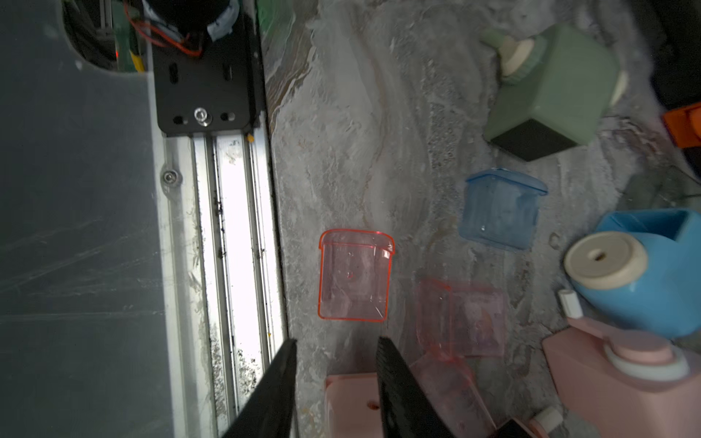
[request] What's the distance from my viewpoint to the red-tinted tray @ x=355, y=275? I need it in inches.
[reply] roughly 8.1 in
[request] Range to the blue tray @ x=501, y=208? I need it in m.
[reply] roughly 0.199 m
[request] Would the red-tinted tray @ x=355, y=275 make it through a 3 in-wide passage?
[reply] yes
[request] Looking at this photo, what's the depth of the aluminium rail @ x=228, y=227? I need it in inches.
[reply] roughly 7.7 in
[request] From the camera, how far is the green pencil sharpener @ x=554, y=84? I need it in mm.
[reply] roughly 174 mm
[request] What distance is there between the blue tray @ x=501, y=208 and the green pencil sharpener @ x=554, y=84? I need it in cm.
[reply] roughly 8.8 cm
